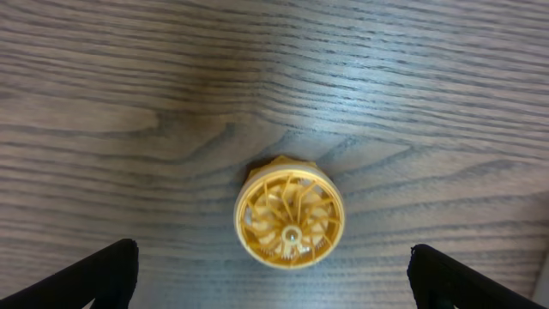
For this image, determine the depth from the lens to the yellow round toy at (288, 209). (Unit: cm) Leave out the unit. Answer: 12.5
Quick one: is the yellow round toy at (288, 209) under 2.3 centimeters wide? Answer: no
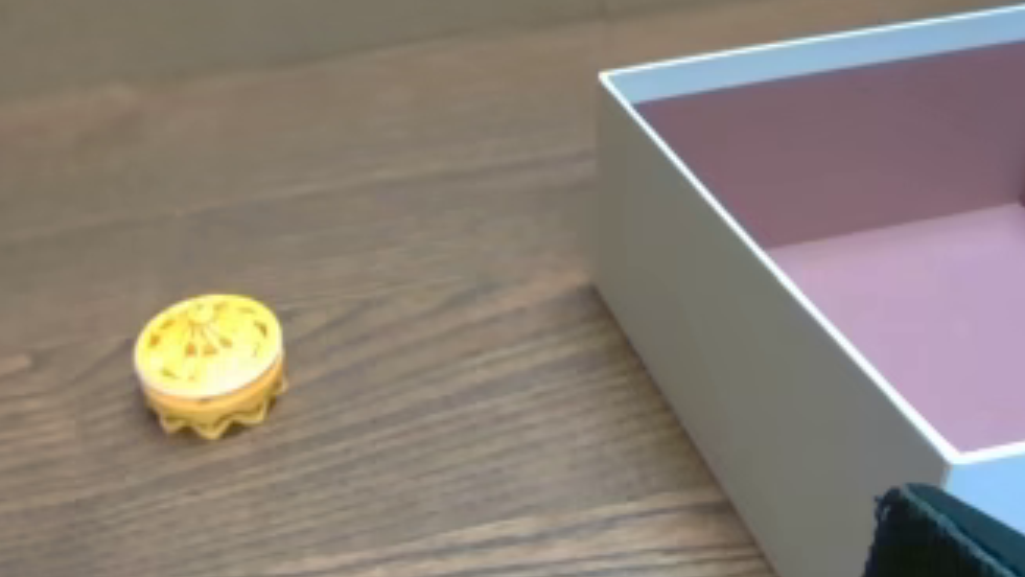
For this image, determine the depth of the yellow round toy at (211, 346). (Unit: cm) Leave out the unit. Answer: 34.8
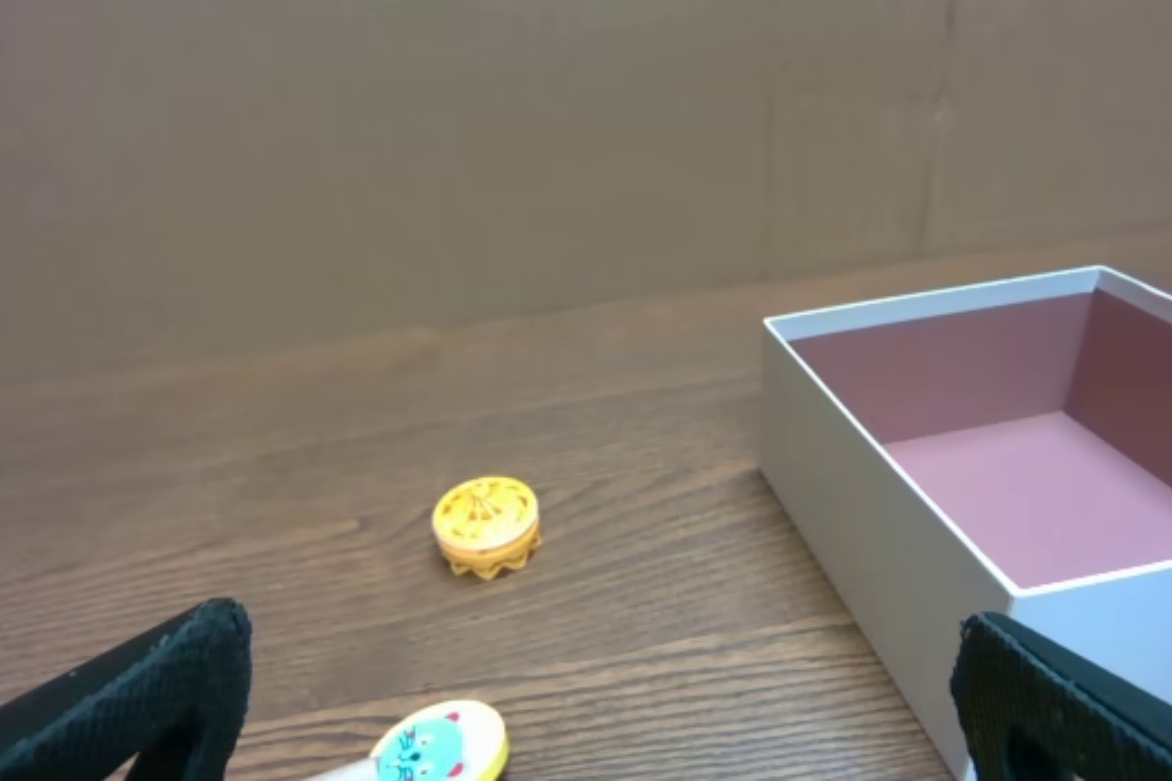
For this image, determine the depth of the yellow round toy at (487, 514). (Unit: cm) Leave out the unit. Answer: 34.8
